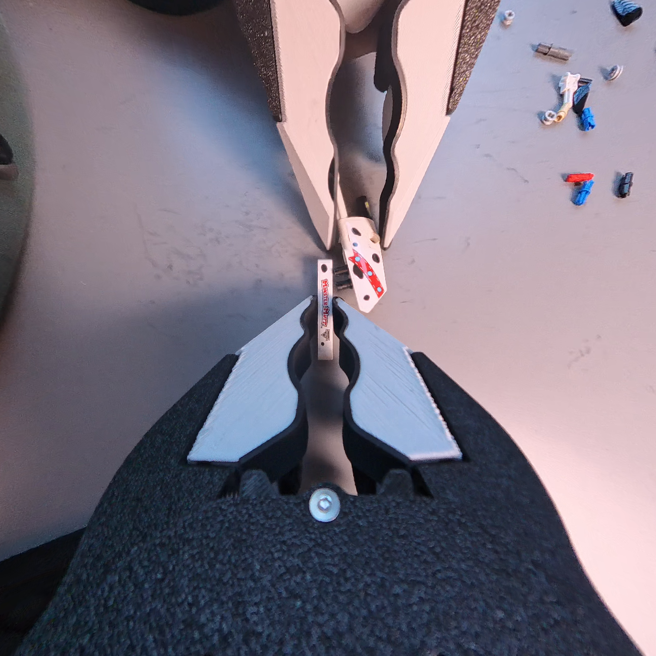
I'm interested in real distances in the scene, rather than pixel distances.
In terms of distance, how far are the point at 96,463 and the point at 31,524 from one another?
0.038 metres

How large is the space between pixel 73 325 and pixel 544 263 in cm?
27.6

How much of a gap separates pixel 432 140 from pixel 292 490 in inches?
7.15

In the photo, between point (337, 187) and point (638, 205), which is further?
point (638, 205)

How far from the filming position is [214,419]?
0.072 m

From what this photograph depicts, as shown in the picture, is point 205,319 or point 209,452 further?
point 205,319

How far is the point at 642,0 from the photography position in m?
0.206

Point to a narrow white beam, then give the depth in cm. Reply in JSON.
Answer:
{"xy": [324, 308], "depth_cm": 14.9}

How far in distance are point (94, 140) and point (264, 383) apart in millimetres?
201

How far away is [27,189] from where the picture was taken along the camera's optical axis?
0.532 ft

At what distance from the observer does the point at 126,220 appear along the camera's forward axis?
162mm

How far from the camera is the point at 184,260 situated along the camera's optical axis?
0.160 meters

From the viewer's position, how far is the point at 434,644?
0.037 metres

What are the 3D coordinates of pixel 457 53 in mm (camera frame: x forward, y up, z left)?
(107, 107, -51)

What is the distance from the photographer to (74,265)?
6.16 inches

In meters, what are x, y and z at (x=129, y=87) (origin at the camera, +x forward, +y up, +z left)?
(0.176, 0.154, 0.127)

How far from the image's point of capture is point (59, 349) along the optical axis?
14.9cm

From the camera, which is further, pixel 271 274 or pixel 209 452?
pixel 271 274
